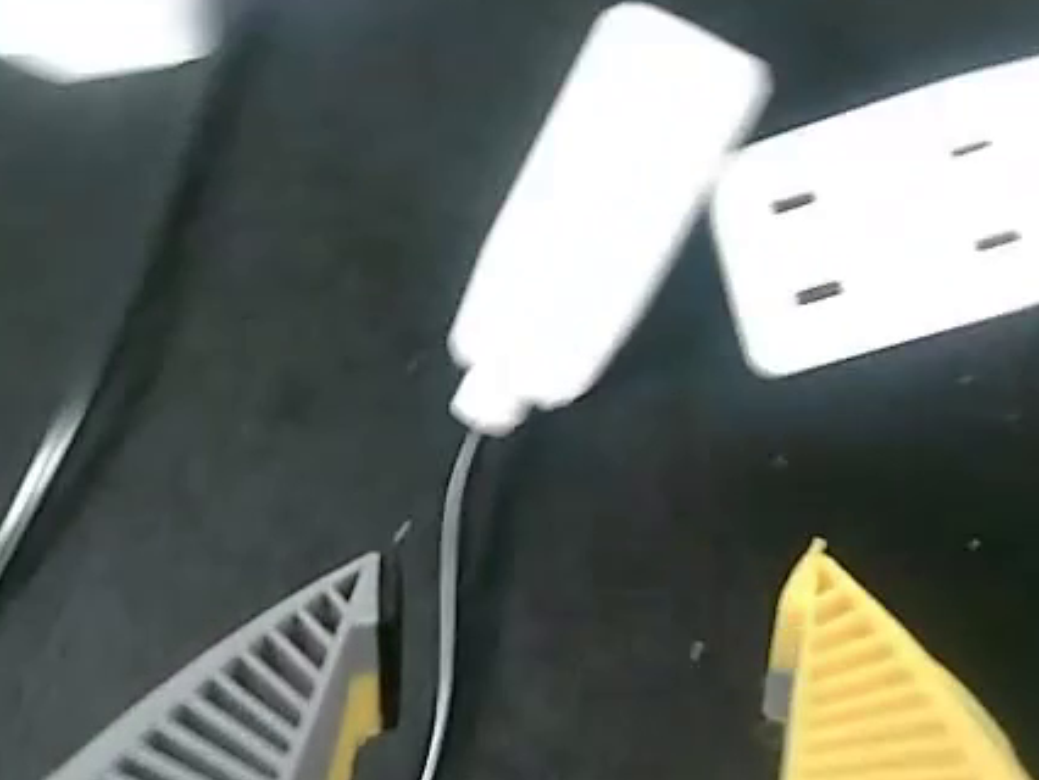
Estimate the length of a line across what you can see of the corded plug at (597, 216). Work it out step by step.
Real size ≈ 6.2 cm
Endpoints: (482, 432), (698, 27)
Size in the image = sqrt((698 - 482)^2 + (432 - 27)^2) = 459 px
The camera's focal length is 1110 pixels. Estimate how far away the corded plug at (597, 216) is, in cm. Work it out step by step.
Distance = focal length * real size / size in the image = 1110 * 6.2 / 459 = 15.0 cm
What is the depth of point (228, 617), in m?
0.181
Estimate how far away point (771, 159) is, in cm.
14.1
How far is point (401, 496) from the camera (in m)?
0.174
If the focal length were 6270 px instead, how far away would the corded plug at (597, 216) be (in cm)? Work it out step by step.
Distance = focal length * real size / size in the image = 6270 * 6.2 / 459 = 84.7 cm
